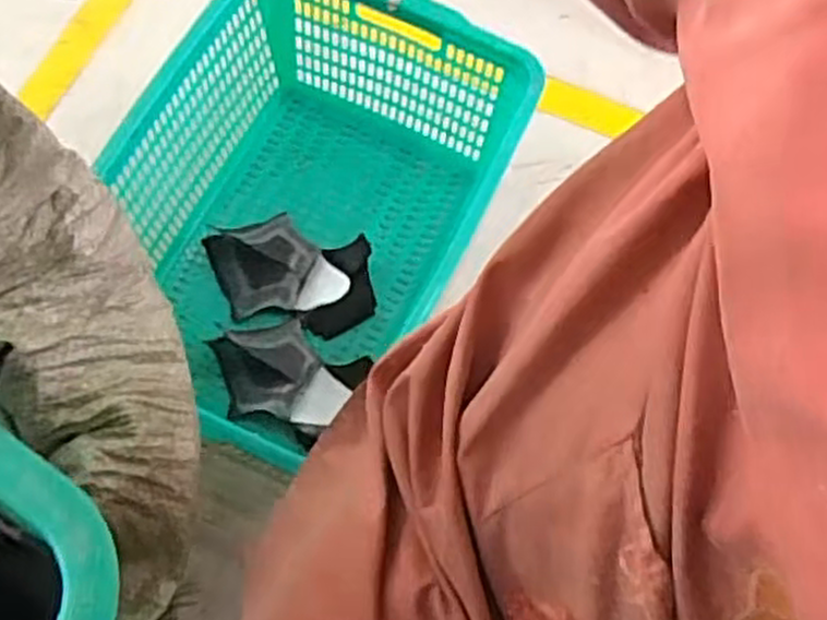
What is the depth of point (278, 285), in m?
1.085
